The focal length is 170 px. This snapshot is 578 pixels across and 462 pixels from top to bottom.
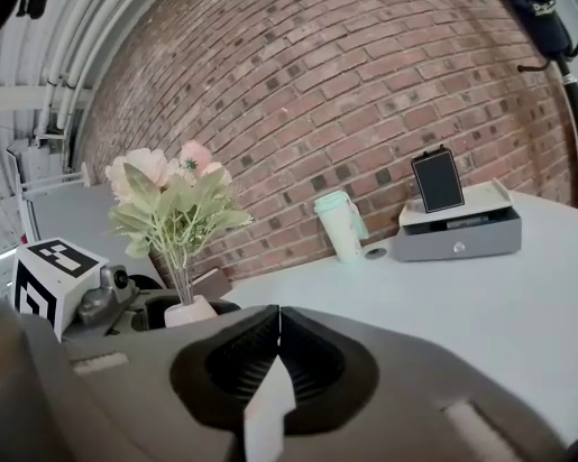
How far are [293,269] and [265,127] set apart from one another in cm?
48.7

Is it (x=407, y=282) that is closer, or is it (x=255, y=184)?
(x=407, y=282)

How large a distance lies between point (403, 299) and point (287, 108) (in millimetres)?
572

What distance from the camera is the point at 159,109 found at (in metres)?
0.553

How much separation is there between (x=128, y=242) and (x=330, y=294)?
995 millimetres

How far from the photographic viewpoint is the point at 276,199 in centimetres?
55.7

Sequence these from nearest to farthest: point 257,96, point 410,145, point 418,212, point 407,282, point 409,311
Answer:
point 409,311 → point 407,282 → point 418,212 → point 410,145 → point 257,96

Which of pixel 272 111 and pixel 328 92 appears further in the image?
pixel 272 111

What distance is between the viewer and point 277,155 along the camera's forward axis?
1.674ft

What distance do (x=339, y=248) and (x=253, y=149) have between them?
41.4 centimetres

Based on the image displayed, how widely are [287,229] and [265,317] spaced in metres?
0.498

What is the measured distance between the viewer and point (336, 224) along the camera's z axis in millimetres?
428

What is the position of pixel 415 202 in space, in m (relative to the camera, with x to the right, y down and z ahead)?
(0.350, -0.075, 0.410)

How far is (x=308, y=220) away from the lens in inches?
21.80

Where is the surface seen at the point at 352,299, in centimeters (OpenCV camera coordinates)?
(13.2, 14.1, 32.7)

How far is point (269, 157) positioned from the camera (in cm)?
51.8

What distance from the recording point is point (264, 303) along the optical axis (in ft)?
1.513

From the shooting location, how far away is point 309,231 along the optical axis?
1.855 ft

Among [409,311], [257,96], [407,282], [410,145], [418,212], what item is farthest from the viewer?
[257,96]

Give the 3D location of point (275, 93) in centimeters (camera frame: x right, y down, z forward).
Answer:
(-3.6, -43.5, 44.4)

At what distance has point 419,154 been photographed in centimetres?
40.2

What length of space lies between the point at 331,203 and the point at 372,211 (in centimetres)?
16.9

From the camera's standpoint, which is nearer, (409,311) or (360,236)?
(409,311)
